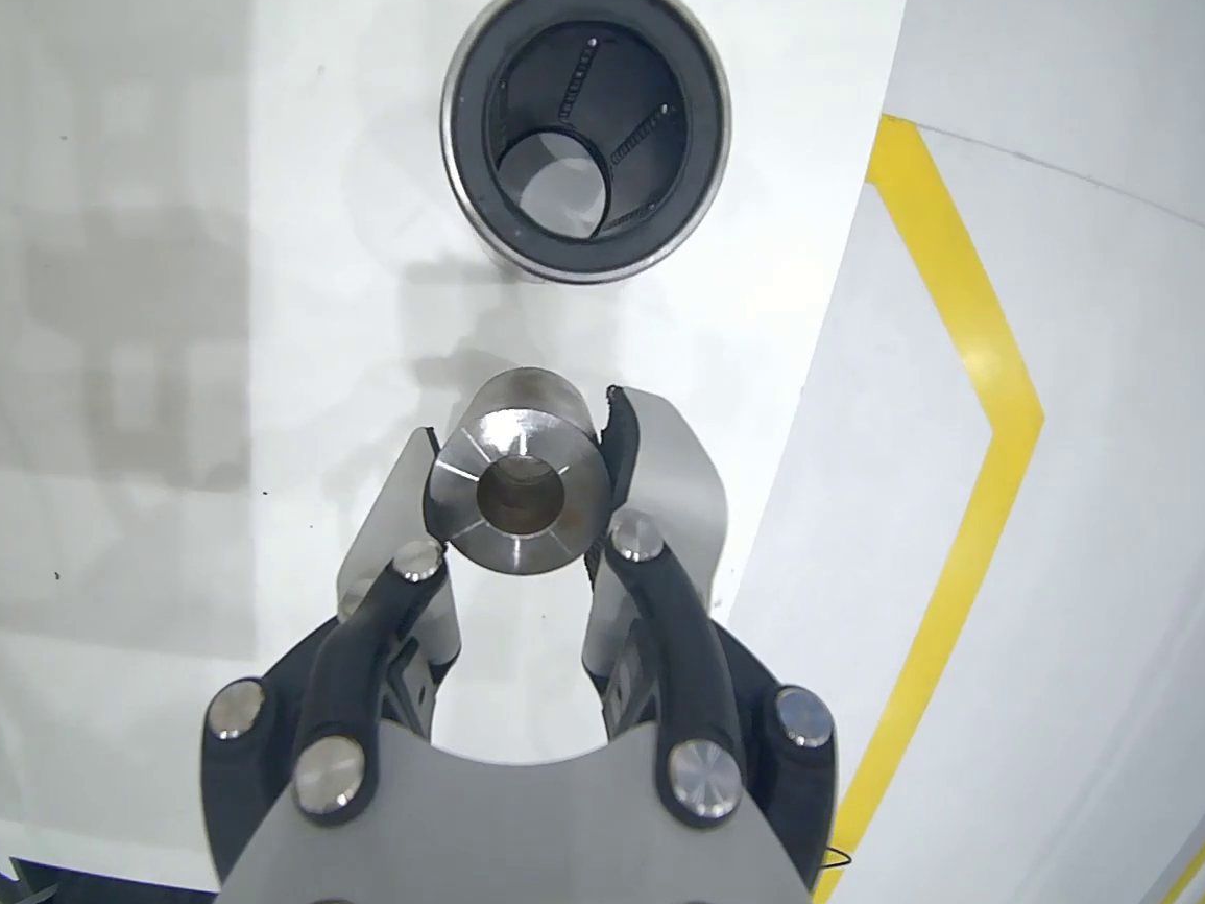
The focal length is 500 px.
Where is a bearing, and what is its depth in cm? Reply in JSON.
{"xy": [580, 262], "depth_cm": 9.1}
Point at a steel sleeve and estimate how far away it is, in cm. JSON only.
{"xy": [520, 499], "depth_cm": 10.0}
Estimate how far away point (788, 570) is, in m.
0.864
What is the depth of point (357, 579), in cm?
8.9
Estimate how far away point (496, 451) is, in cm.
9.6
